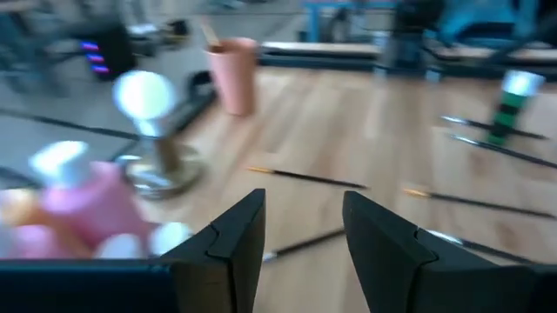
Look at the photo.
(1) Need the left-right offset of the white cap at [58, 162] wrt the fingertips. Reply in plain English.
Solution: Roughly 15.3 cm to the left for the white cap at [58, 162].
(2) How far is the white cap at [58, 162] beyond where the jaws currently end, along the gripper axis? Reply in plain English.
Solution: Approx. 7.0 cm.
(3) how far left-right is the pink bottle at [88, 196] relative to the hand
Reply in plain English.
Solution: 14.1 cm to the left to line up with the pink bottle at [88, 196].
(4) Suppose you drive the end effector forward by 3 cm. Would you still come up short of the pink bottle at [88, 196]?
Solution: Yes
